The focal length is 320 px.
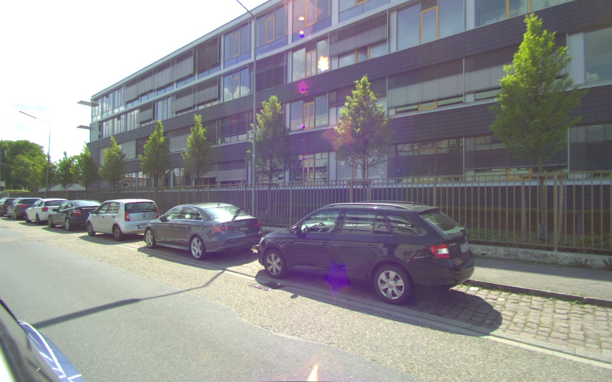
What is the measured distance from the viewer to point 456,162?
1577cm

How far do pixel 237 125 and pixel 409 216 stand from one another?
23.6 metres

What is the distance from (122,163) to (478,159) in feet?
80.7

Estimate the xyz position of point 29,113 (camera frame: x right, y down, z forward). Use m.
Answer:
(-25.28, -6.90, 29.56)

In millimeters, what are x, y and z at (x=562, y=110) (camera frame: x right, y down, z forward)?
(6405, -1897, 7808)

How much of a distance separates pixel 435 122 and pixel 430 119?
0.30 meters

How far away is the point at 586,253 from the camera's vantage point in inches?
251

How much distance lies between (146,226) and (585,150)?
55.1ft

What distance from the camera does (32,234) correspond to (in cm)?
1200

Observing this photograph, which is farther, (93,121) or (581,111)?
(93,121)

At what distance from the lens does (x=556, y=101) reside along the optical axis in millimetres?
7988

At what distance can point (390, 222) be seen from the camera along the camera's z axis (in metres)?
4.97

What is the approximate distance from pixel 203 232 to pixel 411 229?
5.10 meters

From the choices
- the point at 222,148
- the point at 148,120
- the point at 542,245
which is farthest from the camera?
the point at 148,120

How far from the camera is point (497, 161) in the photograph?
48.0 ft

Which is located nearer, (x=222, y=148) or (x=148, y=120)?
(x=222, y=148)

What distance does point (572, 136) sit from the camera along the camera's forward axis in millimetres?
8002

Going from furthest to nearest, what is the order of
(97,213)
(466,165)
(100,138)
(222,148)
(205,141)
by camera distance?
(100,138), (222,148), (205,141), (466,165), (97,213)

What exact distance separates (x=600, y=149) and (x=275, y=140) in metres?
13.0

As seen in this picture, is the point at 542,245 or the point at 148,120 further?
the point at 148,120

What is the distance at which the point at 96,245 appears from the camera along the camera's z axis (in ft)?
31.7

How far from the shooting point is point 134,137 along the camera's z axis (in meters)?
37.9

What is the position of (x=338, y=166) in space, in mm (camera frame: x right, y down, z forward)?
(2379, -1459, 20337)
